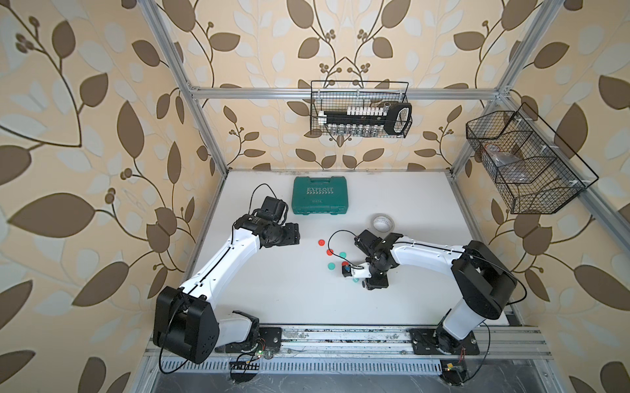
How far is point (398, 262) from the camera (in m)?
0.634
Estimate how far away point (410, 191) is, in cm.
116.8
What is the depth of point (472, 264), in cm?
52.0
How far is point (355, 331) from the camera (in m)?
0.782
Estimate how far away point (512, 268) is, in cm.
89.3
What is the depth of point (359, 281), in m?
0.877
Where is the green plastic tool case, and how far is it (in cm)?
(329, 196), 107.5 cm
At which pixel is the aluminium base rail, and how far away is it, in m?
(509, 351), 0.744 m
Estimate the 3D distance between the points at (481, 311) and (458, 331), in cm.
18.2
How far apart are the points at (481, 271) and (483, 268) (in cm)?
0.6
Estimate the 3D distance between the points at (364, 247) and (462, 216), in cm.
58.2
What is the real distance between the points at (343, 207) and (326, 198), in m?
0.091
